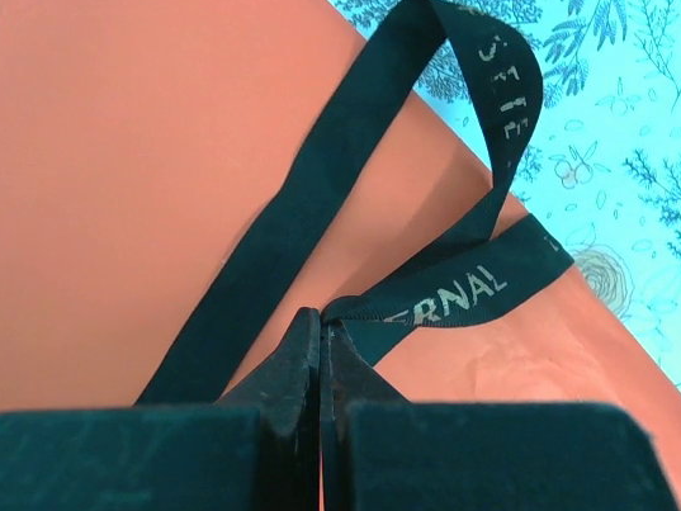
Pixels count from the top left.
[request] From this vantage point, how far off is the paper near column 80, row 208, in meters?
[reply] About 0.178 meters.
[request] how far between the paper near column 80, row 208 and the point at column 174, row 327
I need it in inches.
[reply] It comes to 2.2 inches.
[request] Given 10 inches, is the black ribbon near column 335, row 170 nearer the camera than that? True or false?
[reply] True.
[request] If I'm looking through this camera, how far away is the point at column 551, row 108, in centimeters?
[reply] 23.5 centimeters from the camera.
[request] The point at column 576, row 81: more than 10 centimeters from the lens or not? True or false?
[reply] True.
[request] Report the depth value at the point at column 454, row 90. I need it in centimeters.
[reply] 23.1 centimeters from the camera.
